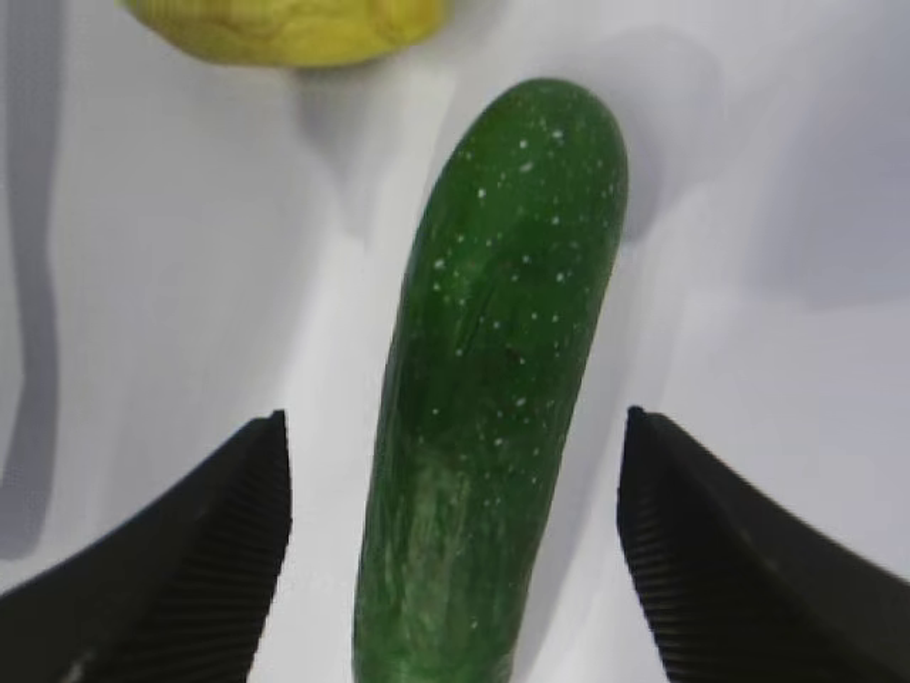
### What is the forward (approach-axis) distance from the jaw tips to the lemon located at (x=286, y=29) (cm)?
I'd say 4.4 cm.

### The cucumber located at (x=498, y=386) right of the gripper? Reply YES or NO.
YES

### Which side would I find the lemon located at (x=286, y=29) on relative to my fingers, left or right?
Hmm, left.

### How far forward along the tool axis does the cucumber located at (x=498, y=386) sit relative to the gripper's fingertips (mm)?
Estimated 25 mm.

